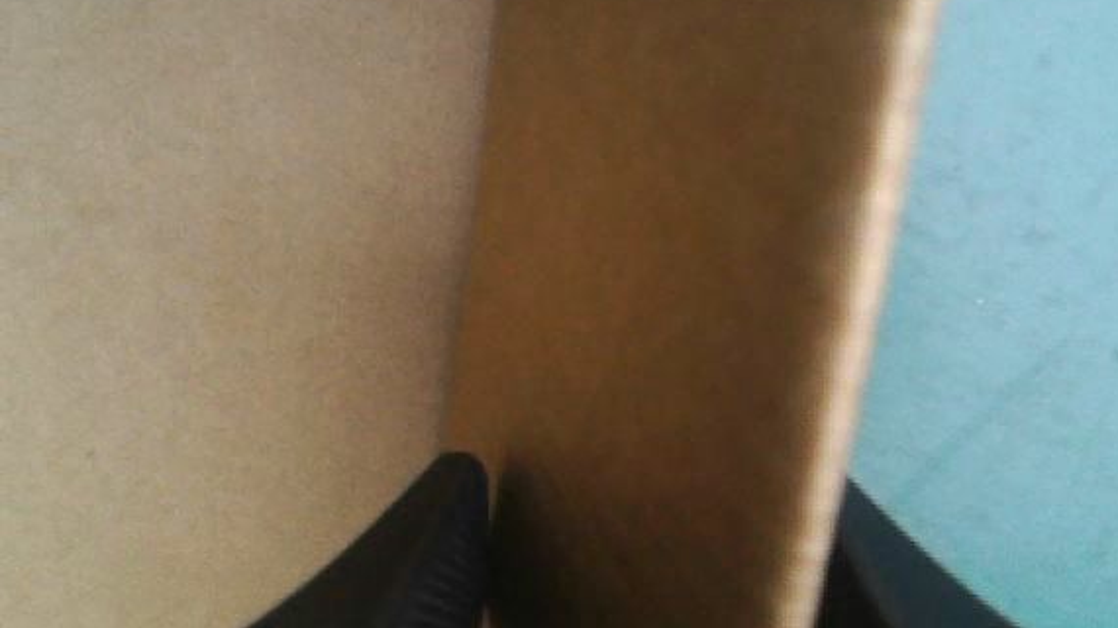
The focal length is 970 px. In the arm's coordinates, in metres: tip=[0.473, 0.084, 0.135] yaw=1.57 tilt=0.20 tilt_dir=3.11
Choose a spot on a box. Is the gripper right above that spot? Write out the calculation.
Box: at (416, 150)
Where the gripper would land: (636, 525)
Gap right in the image: about -0.034 m
Gap up in the image: about 0.045 m
Image right, in the arm's axes = (cos(yaw), sin(yaw)) = (cos(1.57), sin(1.57)) = (0.001, 1.000)
Image up, in the arm's axes = (-sin(yaw), cos(yaw)) = (-1.000, 0.001)
Move = gap right * image right + gap up * image up = -0.034 * (0.001, 1.000) + 0.045 * (-1.000, 0.001) = (-0.045, -0.034) m
Target = tip + move = (0.473, 0.084) + (-0.045, -0.034) = (0.428, 0.050) m
Length of the move = sqrt((-0.045)^2 + (-0.034)^2) = 0.056 m
Lined up (within 0.02 m)? 0.056 >= 0.02, so no
